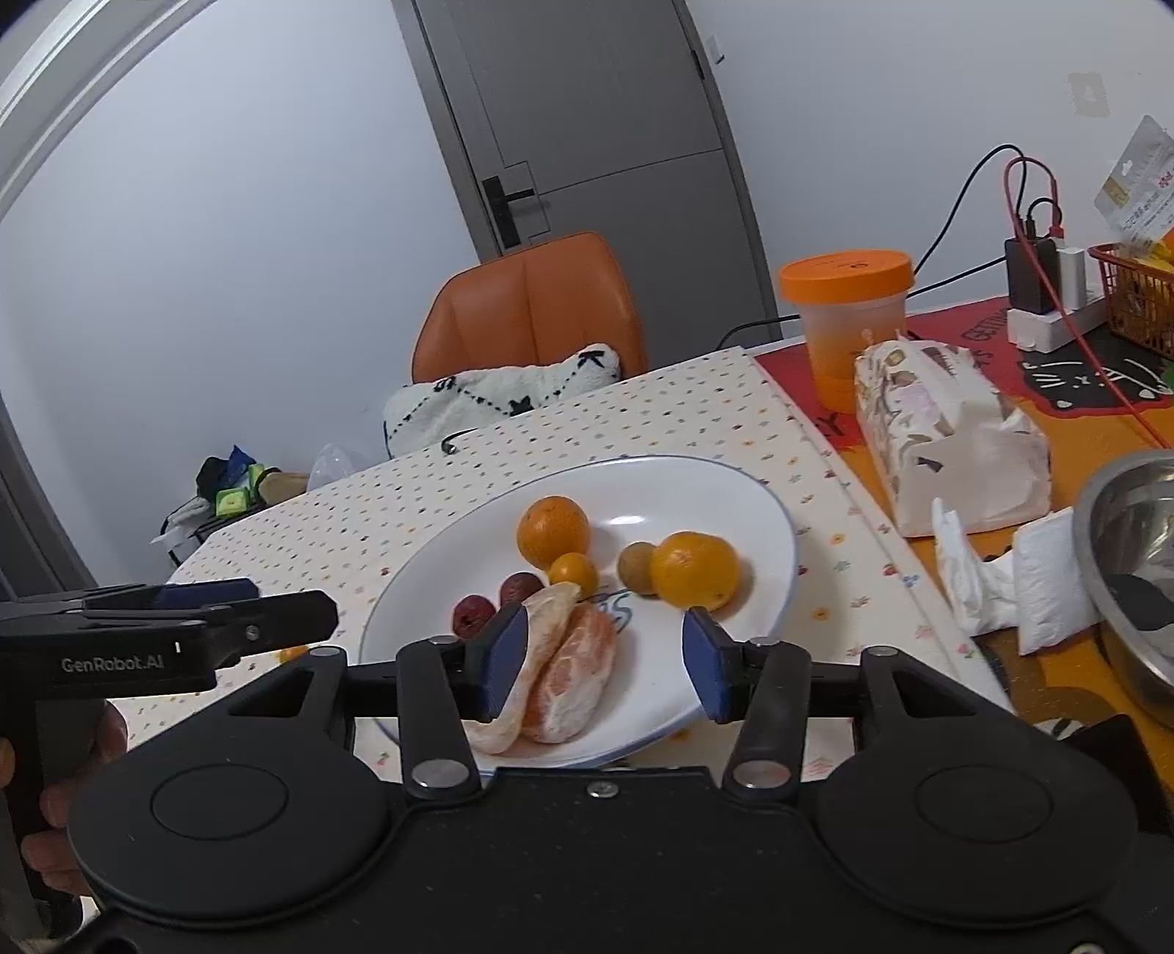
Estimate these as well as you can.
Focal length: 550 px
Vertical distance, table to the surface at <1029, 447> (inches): 1.4
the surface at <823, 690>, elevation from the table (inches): 3.6
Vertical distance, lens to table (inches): 6.8
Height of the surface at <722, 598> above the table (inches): 0.6
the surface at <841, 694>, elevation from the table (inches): 3.5
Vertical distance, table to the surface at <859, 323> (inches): 2.6
